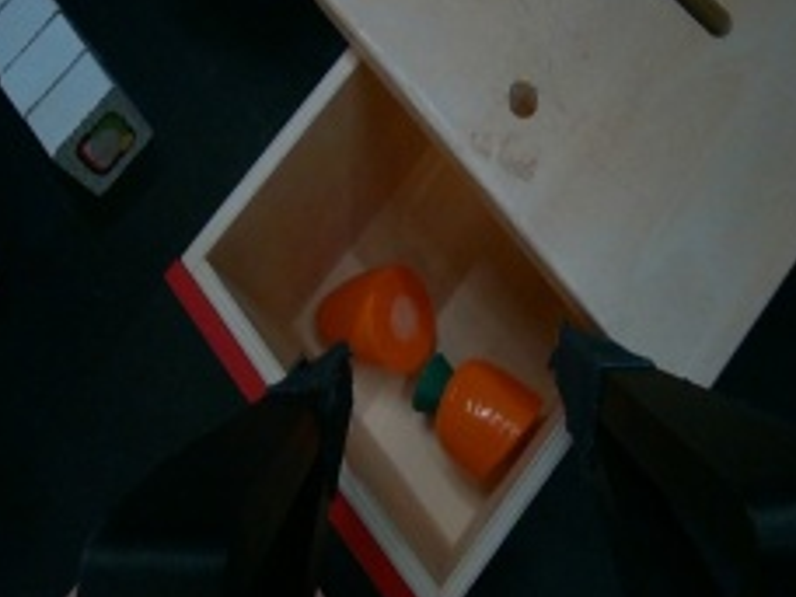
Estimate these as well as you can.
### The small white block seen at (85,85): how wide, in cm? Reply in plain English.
1.9 centimetres

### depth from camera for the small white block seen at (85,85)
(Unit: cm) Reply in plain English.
It's roughly 25.0 centimetres from the lens.

